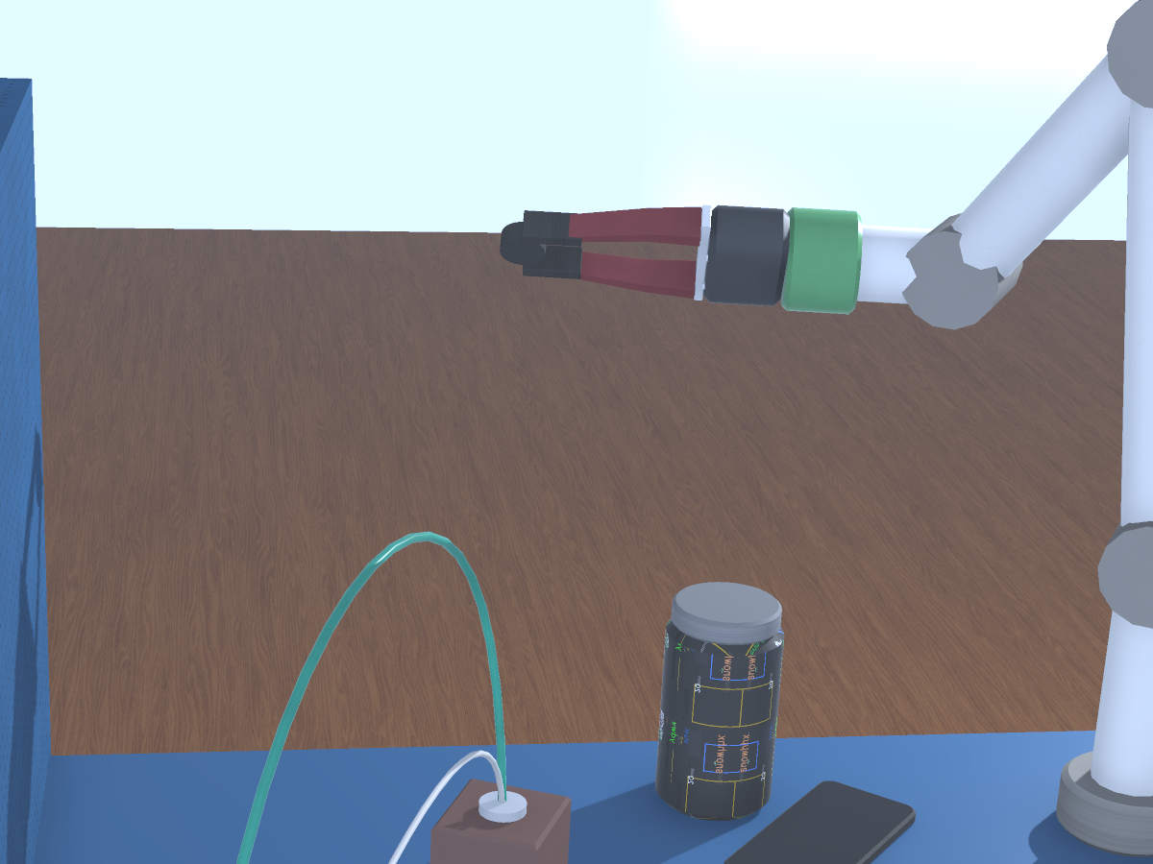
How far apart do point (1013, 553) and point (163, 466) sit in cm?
152.1

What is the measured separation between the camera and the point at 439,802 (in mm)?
1425

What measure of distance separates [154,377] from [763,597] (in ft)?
10.82

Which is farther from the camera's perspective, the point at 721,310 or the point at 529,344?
the point at 721,310

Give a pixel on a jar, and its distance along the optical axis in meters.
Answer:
(720, 701), 1.386 meters

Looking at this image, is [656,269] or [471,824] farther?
[656,269]

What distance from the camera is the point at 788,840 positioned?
54.45 inches

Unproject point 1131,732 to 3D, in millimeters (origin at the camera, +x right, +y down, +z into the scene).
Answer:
(344, 186, 1392)

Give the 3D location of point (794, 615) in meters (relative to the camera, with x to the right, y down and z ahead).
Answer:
(0.345, 0.292, 3.562)

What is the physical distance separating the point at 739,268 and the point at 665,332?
3.59 m

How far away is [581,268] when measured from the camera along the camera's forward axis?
1506mm

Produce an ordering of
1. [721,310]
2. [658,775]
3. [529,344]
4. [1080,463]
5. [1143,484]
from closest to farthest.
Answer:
1. [1143,484]
2. [658,775]
3. [1080,463]
4. [529,344]
5. [721,310]

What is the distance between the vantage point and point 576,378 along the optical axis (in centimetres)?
469.3

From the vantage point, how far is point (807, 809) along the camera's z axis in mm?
1422

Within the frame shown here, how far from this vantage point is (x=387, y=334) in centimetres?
493.1

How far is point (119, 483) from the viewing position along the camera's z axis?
397.3 cm

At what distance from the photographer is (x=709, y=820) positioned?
141.9cm

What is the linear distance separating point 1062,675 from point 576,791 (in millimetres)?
2088
